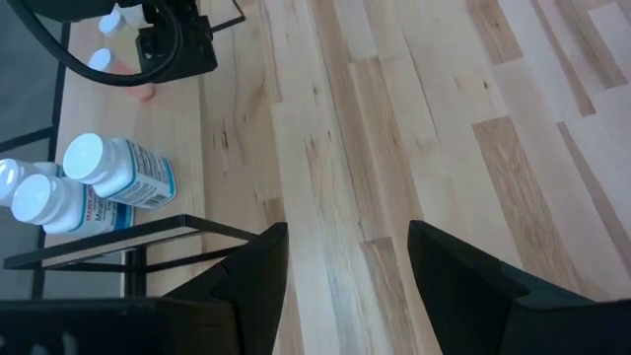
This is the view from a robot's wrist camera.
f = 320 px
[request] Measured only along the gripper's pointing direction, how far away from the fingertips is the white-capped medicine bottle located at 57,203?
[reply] About 13.3 centimetres
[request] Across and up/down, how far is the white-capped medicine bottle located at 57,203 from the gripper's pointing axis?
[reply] Left 21.8 centimetres, down 4.8 centimetres
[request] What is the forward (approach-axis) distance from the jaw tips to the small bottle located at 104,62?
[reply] About 23.2 centimetres
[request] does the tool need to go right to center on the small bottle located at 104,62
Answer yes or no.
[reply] No
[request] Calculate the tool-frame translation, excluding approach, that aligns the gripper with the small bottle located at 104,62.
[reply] Left 22.0 centimetres, up 5.8 centimetres
